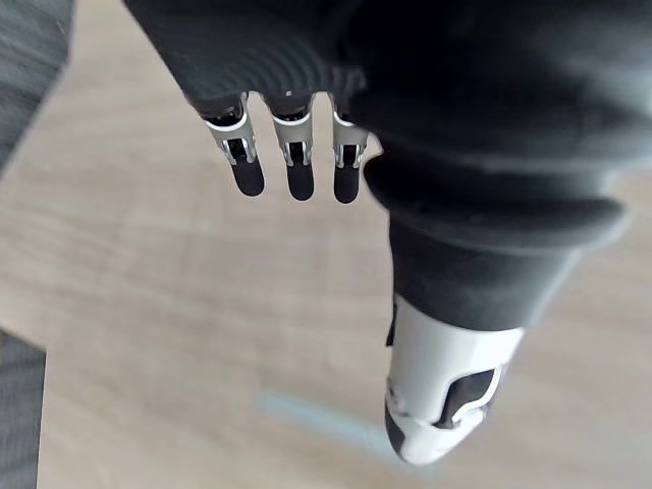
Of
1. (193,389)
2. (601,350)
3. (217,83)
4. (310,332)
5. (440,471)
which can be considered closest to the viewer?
(217,83)

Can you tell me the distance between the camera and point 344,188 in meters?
0.18

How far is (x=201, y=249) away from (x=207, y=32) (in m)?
0.42

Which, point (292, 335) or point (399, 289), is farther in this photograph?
point (292, 335)

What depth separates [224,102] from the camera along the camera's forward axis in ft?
0.40

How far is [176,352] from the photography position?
0.42 metres

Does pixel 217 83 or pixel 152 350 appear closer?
pixel 217 83

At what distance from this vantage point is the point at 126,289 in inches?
18.57

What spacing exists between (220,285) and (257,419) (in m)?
0.17

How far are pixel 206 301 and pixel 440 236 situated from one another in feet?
1.35

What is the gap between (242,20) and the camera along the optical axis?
1.84 inches

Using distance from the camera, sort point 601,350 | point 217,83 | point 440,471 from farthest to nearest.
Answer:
point 440,471 > point 601,350 > point 217,83

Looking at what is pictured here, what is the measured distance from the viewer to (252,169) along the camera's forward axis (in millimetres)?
191

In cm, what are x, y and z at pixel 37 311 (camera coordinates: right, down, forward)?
(-52.7, 10.2, 54.4)

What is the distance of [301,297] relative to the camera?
363 millimetres

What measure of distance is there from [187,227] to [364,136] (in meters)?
0.38

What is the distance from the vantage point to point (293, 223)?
38.0cm

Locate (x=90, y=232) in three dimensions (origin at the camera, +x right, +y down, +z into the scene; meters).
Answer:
(-0.412, -0.035, 0.520)

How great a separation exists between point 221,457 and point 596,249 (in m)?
0.45

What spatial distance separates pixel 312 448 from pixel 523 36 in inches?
15.20

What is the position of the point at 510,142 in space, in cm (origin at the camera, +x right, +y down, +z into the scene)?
(2.2, -1.4, 3.9)

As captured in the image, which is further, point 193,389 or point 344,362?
point 193,389

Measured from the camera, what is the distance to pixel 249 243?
15.79 inches
